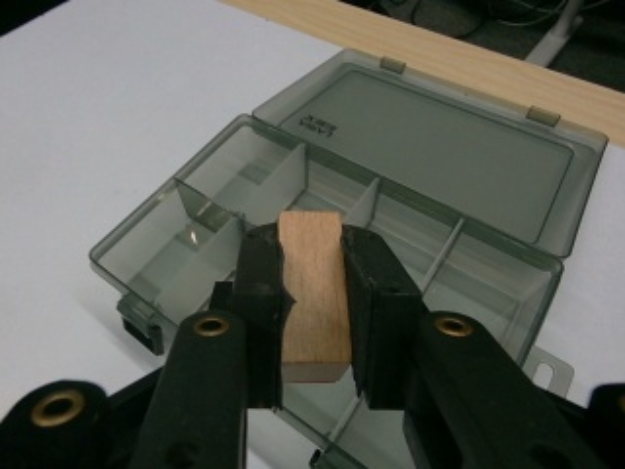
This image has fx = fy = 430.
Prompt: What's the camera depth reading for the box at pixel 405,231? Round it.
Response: 10 inches

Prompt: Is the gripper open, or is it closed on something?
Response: Closed on a wooden block

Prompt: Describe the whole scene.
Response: A black gripper holds a small light wooden block above a translucent grey plastic organizer box. The box's lid is open, showing several divided compartments, and it sits on a white surface. A strip of light wood-coloured table edge and a dark floor area are visible in the background.

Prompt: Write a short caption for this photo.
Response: Gripper holding a wooden block over an open compartment box

